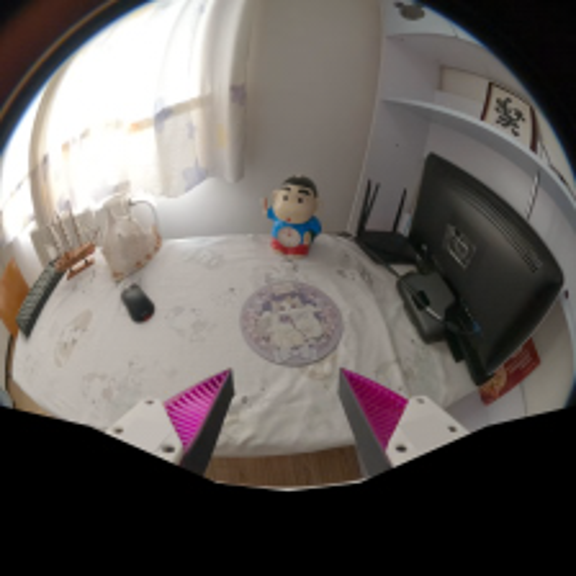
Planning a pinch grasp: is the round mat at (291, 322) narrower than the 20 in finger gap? Yes
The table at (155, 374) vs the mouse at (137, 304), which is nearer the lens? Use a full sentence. Weighing the table at (155, 374) against the mouse at (137, 304) for camera distance, the nearer is the table.
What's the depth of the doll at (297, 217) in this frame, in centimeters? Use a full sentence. From the viewpoint of this photo, the doll at (297, 217) is 53.2 cm away.
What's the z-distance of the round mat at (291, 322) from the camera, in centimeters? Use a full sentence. The depth of the round mat at (291, 322) is 48.6 cm.
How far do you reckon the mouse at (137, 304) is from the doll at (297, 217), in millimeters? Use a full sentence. Between the mouse at (137, 304) and the doll at (297, 217), the distance is 439 mm.
